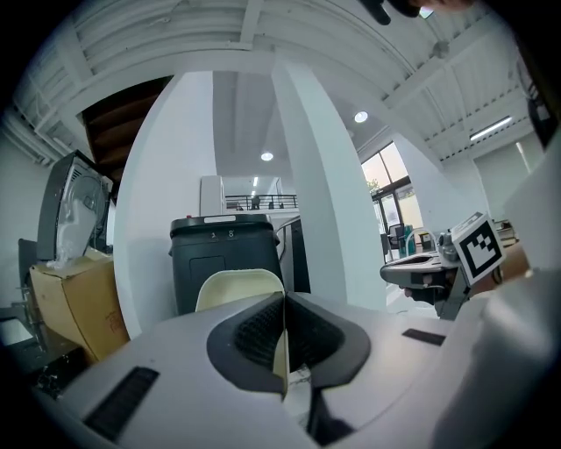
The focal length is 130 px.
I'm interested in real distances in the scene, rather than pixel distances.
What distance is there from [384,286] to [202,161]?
2339mm

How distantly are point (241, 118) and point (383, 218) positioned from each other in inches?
262.18

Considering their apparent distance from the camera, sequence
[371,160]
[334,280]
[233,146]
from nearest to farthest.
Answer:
[334,280], [233,146], [371,160]

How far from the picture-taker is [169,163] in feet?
2.373

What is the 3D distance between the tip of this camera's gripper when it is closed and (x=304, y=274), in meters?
0.771

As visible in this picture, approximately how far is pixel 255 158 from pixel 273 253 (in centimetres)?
559.0

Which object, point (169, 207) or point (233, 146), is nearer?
point (169, 207)

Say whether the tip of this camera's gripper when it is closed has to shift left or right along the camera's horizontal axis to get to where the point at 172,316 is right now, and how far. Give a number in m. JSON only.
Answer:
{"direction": "left", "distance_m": 0.642}

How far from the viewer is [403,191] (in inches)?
152.12

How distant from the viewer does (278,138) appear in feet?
14.893

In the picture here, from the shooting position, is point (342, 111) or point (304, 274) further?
point (342, 111)

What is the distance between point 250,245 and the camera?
60.7cm

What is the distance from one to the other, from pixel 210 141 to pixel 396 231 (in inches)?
189.43

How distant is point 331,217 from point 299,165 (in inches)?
11.56

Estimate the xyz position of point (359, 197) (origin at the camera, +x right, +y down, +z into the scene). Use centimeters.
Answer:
(27.6, -9.9, 42.6)

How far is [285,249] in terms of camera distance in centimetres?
101.1

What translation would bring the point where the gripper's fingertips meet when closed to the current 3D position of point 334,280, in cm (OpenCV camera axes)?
(16.0, 12.3, 28.2)

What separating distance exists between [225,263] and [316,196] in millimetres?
469

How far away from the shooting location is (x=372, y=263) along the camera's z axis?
39.0 cm

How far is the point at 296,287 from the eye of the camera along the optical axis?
34.85 inches

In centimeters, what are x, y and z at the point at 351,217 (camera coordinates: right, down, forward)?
(22.4, -2.7, 39.6)

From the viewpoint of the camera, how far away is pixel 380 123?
11.555 ft

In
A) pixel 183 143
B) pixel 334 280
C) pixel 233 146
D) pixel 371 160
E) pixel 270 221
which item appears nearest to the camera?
pixel 334 280

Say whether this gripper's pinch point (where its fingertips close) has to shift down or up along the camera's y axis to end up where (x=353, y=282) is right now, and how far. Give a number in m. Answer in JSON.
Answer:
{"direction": "down", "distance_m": 0.120}

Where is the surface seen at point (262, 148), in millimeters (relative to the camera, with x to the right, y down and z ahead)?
(-792, -3113, 4876)

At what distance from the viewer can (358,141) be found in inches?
180.15
